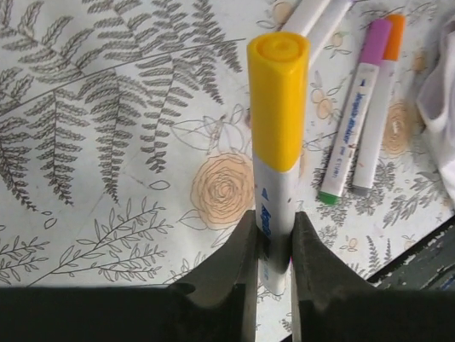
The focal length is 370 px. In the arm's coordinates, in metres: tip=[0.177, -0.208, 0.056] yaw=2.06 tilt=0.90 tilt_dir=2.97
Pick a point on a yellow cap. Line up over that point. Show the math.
Yellow cap: at (279, 50)
Where the gripper would land: (214, 192)
Offset right in the image ≈ -0.043 m, ignoring height (the point only appears right of the landing spot because of the viewpoint)
Offset up in the image ≈ 0.057 m
Image right, in the arm's axes = (cos(yaw), sin(yaw)) = (cos(2.06), sin(2.06)) = (-0.470, 0.883)
Image up, in the arm's axes = (-sin(yaw), cos(yaw)) = (-0.883, -0.470)
Move = offset right · image right + offset up · image up = -0.043 · (-0.470, 0.883) + 0.057 · (-0.883, -0.470) = (-0.030, -0.065) m
Goal = tip + move = (0.177, -0.208) + (-0.030, -0.065) = (0.147, -0.273) m
Distance to move = √((-0.030)² + (-0.065)²) = 0.072 m
Lined up before moving (within 0.02 m)? 0.072 ≥ 0.02, so no
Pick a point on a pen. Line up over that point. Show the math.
Pen: at (377, 36)
Where the gripper would land: (214, 192)
Offset right in the image ≈ 0.114 m
Offset up in the image ≈ 0.087 m
Image right, in the arm's axes = (cos(yaw), sin(yaw)) = (cos(2.06), sin(2.06)) = (-0.470, 0.883)
Image up, in the arm's axes = (-sin(yaw), cos(yaw)) = (-0.883, -0.470)
Move = offset right · image right + offset up · image up = 0.114 · (-0.470, 0.883) + 0.087 · (-0.883, -0.470) = (-0.130, 0.060) m
Goal = tip + move = (0.177, -0.208) + (-0.130, 0.060) = (0.047, -0.148) m
Distance to move = √((-0.130)² + 0.060²) = 0.143 m
Lined up before moving (within 0.02 m)? 0.143 ≥ 0.02, so no
